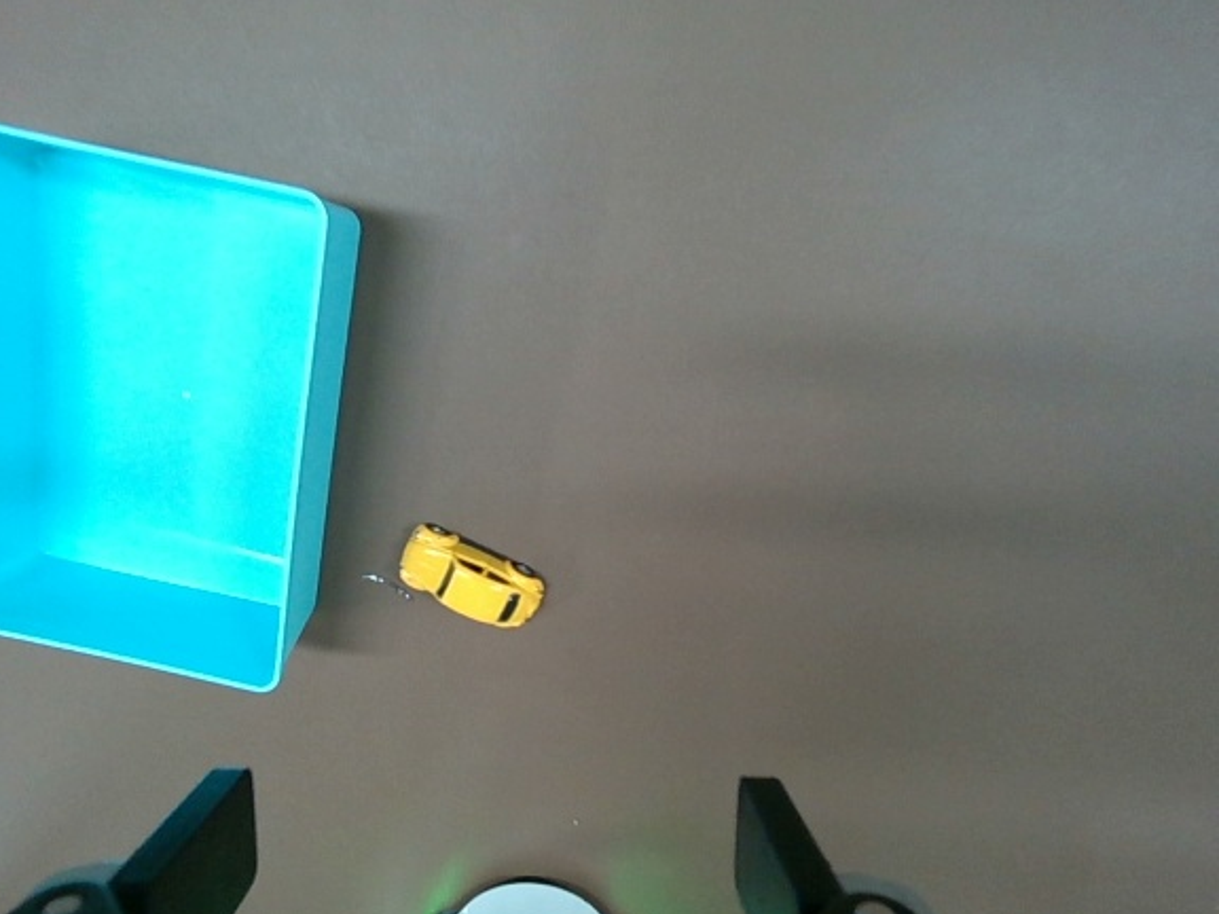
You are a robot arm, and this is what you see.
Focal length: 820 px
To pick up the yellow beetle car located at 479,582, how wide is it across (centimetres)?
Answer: 4.9 cm
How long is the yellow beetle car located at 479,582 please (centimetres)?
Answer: 10.7 cm
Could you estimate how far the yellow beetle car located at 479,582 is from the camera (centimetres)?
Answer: 58.9 cm
